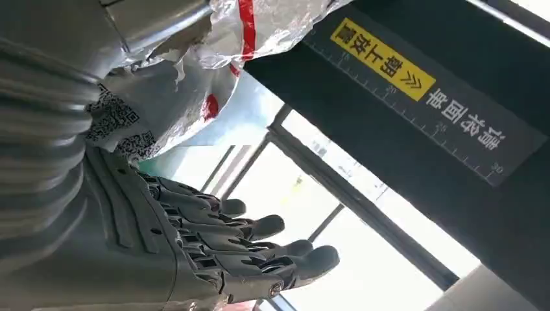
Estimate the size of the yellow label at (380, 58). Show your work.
Real span ~ 7.9 cm
Opposite edges: (337, 27), (427, 91)
Span in pixels = sqrt((427 - 337)**2 + (91 - 27)**2) = 110 px
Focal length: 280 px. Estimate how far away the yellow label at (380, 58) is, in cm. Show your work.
Depth = focal length * real span / span in pixels = 280 * 7.9 / 110 = 20.1 cm
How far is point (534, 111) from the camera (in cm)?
17.3
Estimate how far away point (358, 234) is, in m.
2.660
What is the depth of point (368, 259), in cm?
262.2
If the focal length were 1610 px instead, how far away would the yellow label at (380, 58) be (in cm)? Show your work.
Depth = focal length * real span / span in pixels = 1610 * 7.9 / 110 = 115.6 cm
